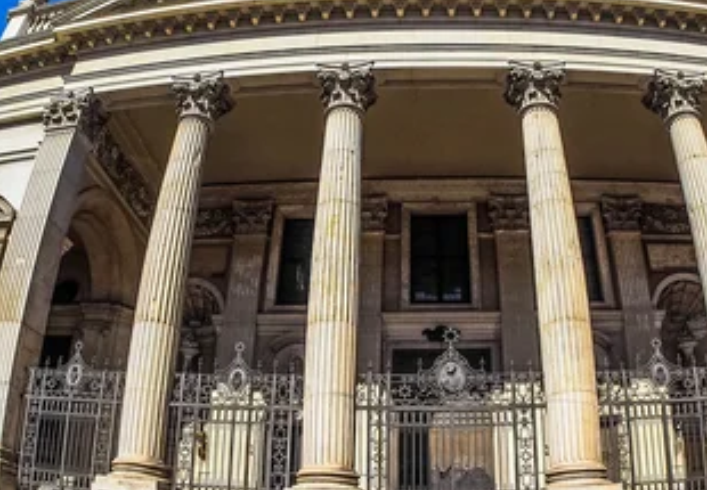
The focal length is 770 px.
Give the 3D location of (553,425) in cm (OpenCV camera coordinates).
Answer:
(317, 285, 1197)

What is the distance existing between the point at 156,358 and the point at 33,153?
22.5 ft

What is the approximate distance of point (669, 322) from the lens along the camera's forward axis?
19.6 m

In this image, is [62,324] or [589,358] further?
[62,324]

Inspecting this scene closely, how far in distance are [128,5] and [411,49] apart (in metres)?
6.62

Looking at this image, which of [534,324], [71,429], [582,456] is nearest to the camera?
[582,456]

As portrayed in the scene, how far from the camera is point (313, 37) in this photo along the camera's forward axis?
53.3 feet

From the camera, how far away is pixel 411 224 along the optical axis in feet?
69.1

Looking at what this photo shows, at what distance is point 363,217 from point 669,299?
27.6 feet

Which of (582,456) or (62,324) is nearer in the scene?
(582,456)

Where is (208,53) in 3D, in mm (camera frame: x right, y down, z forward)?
(-3046, -4105, 16701)

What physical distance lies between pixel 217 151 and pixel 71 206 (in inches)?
189

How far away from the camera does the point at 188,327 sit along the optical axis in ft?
67.8

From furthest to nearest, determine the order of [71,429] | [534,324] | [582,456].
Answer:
[534,324]
[71,429]
[582,456]

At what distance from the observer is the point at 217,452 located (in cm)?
1731

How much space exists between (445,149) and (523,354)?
5684mm

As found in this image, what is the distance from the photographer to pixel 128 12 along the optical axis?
17.2 m

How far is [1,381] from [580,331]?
10081mm

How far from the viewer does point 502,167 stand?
20522 millimetres

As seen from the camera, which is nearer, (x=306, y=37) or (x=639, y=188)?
(x=306, y=37)

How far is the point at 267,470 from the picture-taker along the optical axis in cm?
1180

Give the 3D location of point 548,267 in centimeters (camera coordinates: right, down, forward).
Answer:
(338, 39, 1299)

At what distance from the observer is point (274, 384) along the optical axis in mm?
12694
